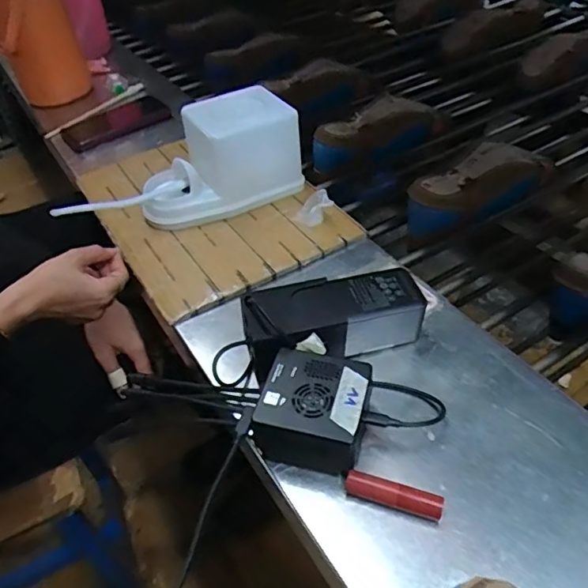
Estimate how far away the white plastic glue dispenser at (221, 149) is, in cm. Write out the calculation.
Endpoints: (143, 185), (304, 185)
Actual size ≈ 18.8 cm
Size in the image = 304 − 143 = 161 px
Focal length ≈ 530 px
Depth = focal length × actual size ÷ size in the image = 530 × 18.8 ÷ 161 = 61.9 cm
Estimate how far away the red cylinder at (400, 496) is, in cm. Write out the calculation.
Endpoints: (344, 481), (442, 511)
Actual size ≈ 7.2 cm
Size in the image = √((442 − 344)² + (511 − 481)²) = 102 px
Depth = focal length × actual size ÷ size in the image = 530 × 7.2 ÷ 102 = 37.4 cm
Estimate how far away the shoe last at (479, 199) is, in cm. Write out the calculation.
Endpoints: (407, 232), (550, 162)
Actual size ≈ 20.4 cm
Size in the image = √((550 − 407)² + (232 − 162)²) = 159 px
Depth = focal length × actual size ÷ size in the image = 530 × 20.4 ÷ 159 = 68.0 cm
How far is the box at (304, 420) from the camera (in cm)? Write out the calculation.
Endpoints: (324, 355), (300, 468)
Actual size ≈ 8.8 cm
Size in the image = √((324 − 300)² + (468 − 355)²) = 116 px
Depth = focal length × actual size ÷ size in the image = 530 × 8.8 ÷ 116 = 40.2 cm
